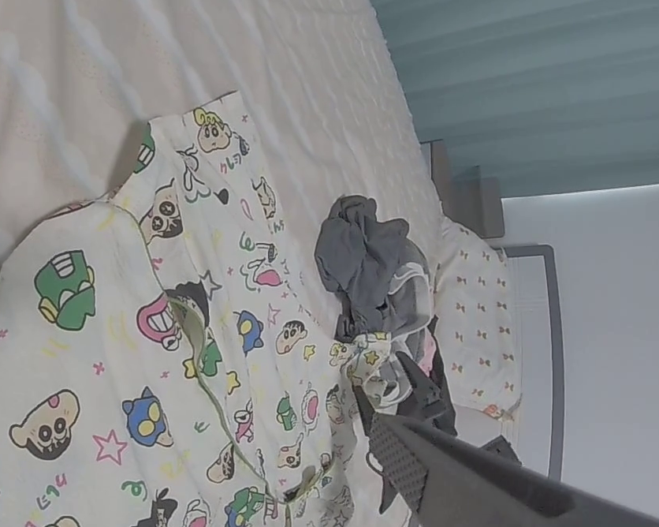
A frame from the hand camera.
How far is the spot at (184, 309) from me, looking through this camera?
=> about 280 mm
Find the distance between the spot at (215, 353) and the camera.
=> about 337 mm
What distance separates the spot at (147, 343) from the camera?
=> about 261 mm
In this picture, how far from the camera is the spot at (68, 327)?
=> about 206 mm
What's the depth to the spot at (25, 233)?
=> about 180 mm
How far apart, point to point, are the spot at (25, 233) and the spot at (184, 309)?
=> about 127 mm
Distance of the spot at (268, 248) from the lens?
=> about 422 mm
The spot at (106, 315) is how far from the camera?
=> about 232 mm
